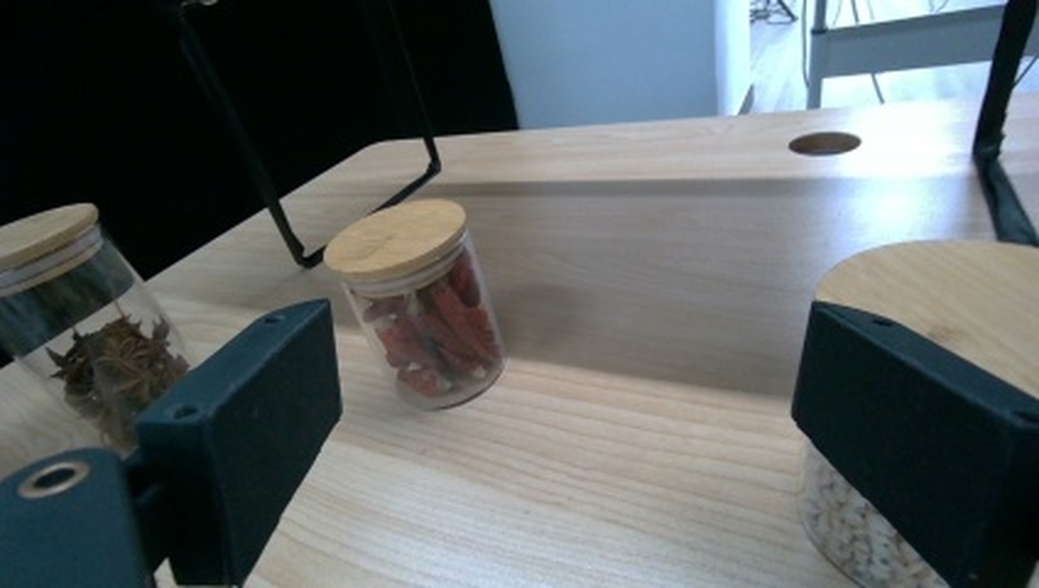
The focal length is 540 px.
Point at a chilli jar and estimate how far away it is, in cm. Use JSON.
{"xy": [422, 305], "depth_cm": 23.8}
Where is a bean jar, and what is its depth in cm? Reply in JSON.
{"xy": [942, 295], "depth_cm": 13.1}
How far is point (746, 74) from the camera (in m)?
2.411
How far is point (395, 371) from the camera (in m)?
0.259
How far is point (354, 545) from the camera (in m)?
0.211
